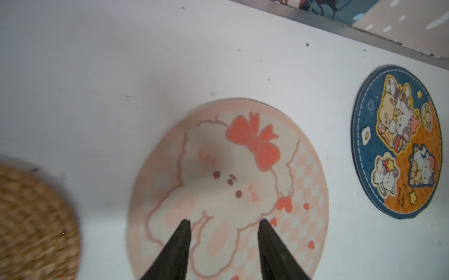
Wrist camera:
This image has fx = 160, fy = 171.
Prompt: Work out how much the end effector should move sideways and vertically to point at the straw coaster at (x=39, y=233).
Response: It needs 10.8 centimeters to the left and 0.1 centimeters down.

